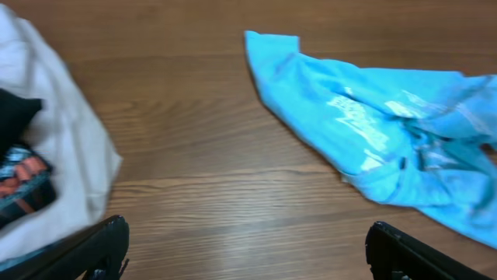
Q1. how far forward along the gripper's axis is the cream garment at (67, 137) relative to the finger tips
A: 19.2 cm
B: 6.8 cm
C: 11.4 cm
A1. A

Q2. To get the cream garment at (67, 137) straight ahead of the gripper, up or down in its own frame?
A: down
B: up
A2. A

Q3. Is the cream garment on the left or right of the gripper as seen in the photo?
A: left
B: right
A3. A

